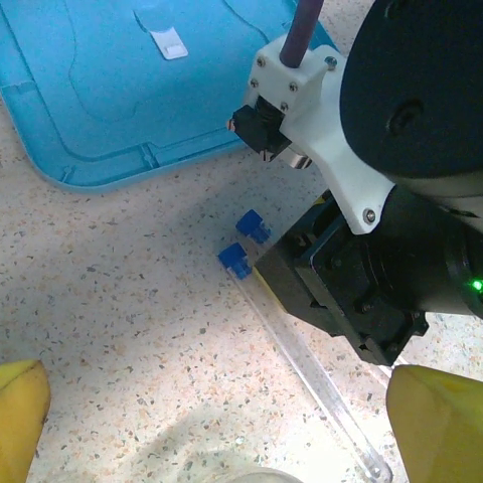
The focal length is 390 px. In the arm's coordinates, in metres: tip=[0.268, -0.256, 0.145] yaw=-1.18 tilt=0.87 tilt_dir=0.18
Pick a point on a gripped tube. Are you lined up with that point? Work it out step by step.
Gripped tube: at (254, 224)
Spot straight below the gripper: (158, 389)
Offset right in the image ≈ 0.054 m
Offset up in the image ≈ 0.100 m
Image right, in the arm's axes = (cos(yaw), sin(yaw)) = (cos(-1.18), sin(-1.18)) = (0.381, -0.925)
Image up, in the arm's axes = (-sin(yaw), cos(yaw)) = (0.925, 0.381)
Move = offset right · image right + offset up · image up = 0.054 · (0.381, -0.925) + 0.100 · (0.925, 0.381) = (0.113, -0.012) m
Target = tip + move = (0.268, -0.256) + (0.113, -0.012) = (0.381, -0.268) m
Length of the move = √(0.113² + (-0.012)²) = 0.114 m
Lined up (within 0.02 m)? 0.114 ≥ 0.02, so no
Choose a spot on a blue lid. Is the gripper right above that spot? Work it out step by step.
Blue lid: at (92, 101)
Spot straight below the gripper: (158, 389)
Offset right in the image ≈ -0.056 m
Offset up in the image ≈ 0.178 m
Image right, in the arm's axes = (cos(yaw), sin(yaw)) = (cos(-1.18), sin(-1.18)) = (0.381, -0.925)
Image up, in the arm's axes = (-sin(yaw), cos(yaw)) = (0.925, 0.381)
Move = offset right · image right + offset up · image up = -0.056 · (0.381, -0.925) + 0.178 · (0.925, 0.381) = (0.143, 0.120) m
Target = tip + move = (0.268, -0.256) + (0.143, 0.120) = (0.411, -0.136) m
Length of the move = √(0.143² + 0.120²) = 0.187 m
Lined up (within 0.02 m)? 0.187 ≥ 0.02, so no
